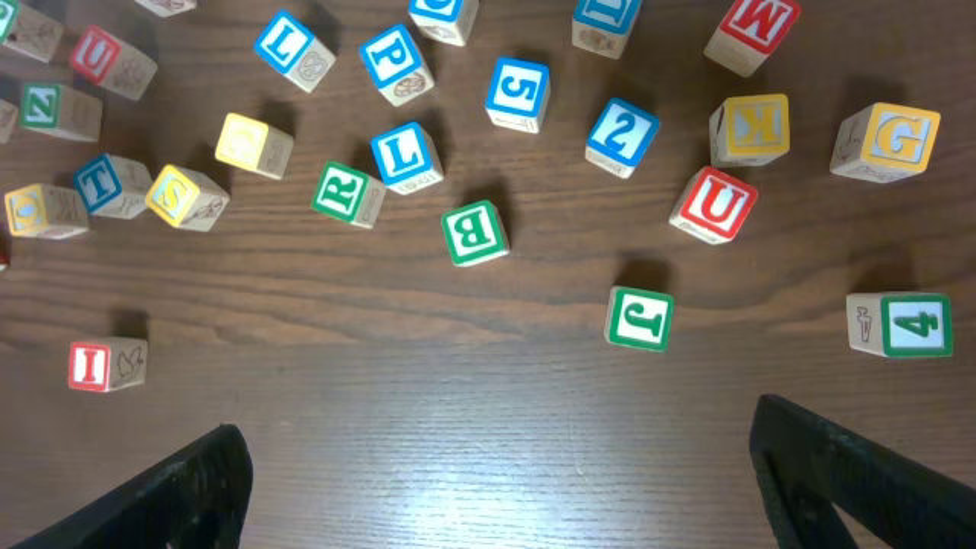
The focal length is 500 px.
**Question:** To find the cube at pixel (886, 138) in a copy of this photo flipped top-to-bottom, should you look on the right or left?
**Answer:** right

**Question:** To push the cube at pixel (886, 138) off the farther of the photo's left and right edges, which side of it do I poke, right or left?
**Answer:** right

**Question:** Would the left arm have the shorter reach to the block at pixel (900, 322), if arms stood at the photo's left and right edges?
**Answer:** no

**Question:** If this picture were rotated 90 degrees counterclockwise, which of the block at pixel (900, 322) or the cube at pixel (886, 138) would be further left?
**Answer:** the cube

